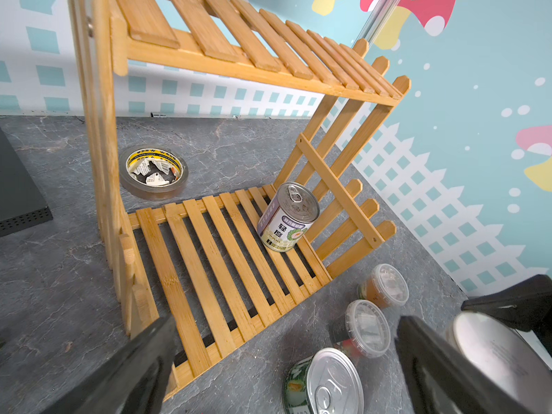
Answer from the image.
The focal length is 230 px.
**What's the distance from my viewpoint to the surface at (276, 142)?
A. 12.2 in B. 24.3 in C. 6.1 in D. 3.1 in**
B. 24.3 in

**What depth would a depth sensor at the camera report for the surface at (466, 181)?
A. 43.5 in B. 23.4 in**
B. 23.4 in

**How far is the surface at (376, 136) from where the picture was taken?
A. 107.9 in B. 56.2 in C. 29.3 in**
C. 29.3 in

**I want to know how far the surface at (471, 149) is from the camera.
A. 22.5 in B. 43.2 in**
A. 22.5 in

**Give the depth of the surface at (112, 328) relative to the camera.
A. 10.2 in B. 5.2 in**
A. 10.2 in

